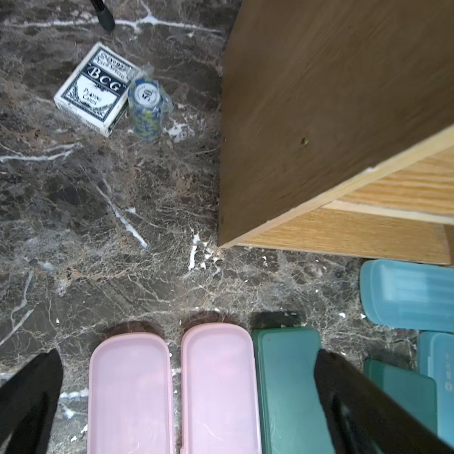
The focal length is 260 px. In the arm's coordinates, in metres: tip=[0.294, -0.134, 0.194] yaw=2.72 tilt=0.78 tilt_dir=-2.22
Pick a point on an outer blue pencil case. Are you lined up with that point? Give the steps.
Outer blue pencil case: at (412, 295)
Spot straight below the gripper: (155, 324)
Offset right in the picture ≈ 0.305 m
Offset up in the picture ≈ 0.027 m
Picture right, in the arm's axes = (cos(yaw), sin(yaw)) = (cos(2.72), sin(2.72)) = (-0.912, 0.409)
Picture up, in the arm's axes = (-sin(yaw), cos(yaw)) = (-0.409, -0.912)
Move = offset right × picture right + offset up × picture up = 0.305 × (-0.912, 0.409) + 0.027 × (-0.409, -0.912) = (-0.289, 0.100) m
New position = tip + move = (0.294, -0.134) + (-0.289, 0.100) = (0.005, -0.034) m
Length of the move = √((-0.289)² + 0.100²) = 0.306 m
Lined up (within 0.02 m)? 0.306 ≥ 0.02, so no
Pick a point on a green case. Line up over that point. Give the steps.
Green case: at (294, 428)
Spot straight below the gripper: (155, 324)
Offset right in the picture ≈ 0.132 m
Offset up in the picture ≈ -0.087 m
Picture right, in the arm's axes = (cos(yaw), sin(yaw)) = (cos(2.72), sin(2.72)) = (-0.912, 0.409)
Picture up, in the arm's axes = (-sin(yaw), cos(yaw)) = (-0.409, -0.912)
Move = offset right × picture right + offset up × picture up = 0.132 × (-0.912, 0.409) + (-0.087) × (-0.409, -0.912) = (-0.085, 0.133) m
New position = tip + move = (0.294, -0.134) + (-0.085, 0.133) = (0.209, -0.001) m
Length of the move = √((-0.085)² + 0.133²) = 0.158 m
Lined up before moving (within 0.02 m)? 0.158 ≥ 0.02, so no
